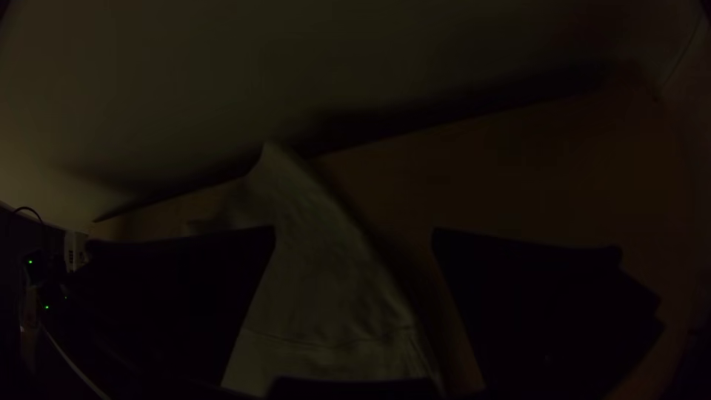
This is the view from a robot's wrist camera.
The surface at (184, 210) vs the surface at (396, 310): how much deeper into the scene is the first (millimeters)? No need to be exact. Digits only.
96
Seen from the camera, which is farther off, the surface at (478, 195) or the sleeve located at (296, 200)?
sleeve located at (296, 200)
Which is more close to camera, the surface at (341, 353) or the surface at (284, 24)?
surface at (284, 24)
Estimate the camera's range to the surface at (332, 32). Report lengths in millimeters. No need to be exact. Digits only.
140
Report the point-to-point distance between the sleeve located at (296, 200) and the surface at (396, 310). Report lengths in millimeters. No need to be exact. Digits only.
115
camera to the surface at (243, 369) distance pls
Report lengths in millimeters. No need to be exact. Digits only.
171
